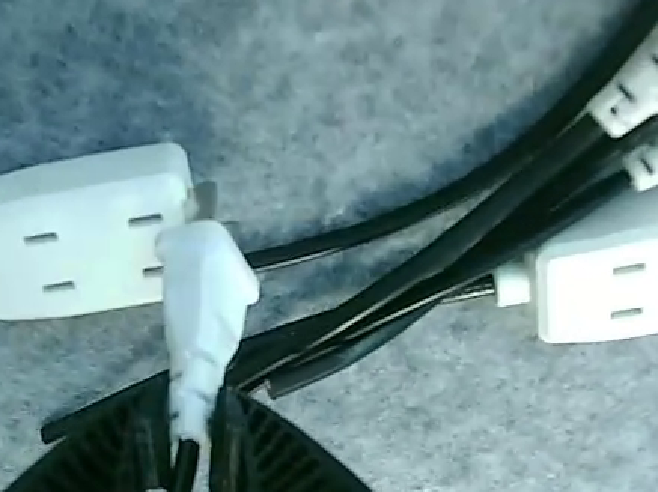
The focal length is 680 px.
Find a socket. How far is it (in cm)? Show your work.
Location: (71, 232)
Edges: (55, 162), (81, 314)
Size in pixels = √((81 - 55)² + (314 - 162)²) = 154 px
Real size ≈ 3.4 cm
Depth = focal length · real size / size in pixels = 680 · 3.4 / 154 = 15.0 cm
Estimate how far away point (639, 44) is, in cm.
13.5
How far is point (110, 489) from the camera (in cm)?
10.1
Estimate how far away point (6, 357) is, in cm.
18.4
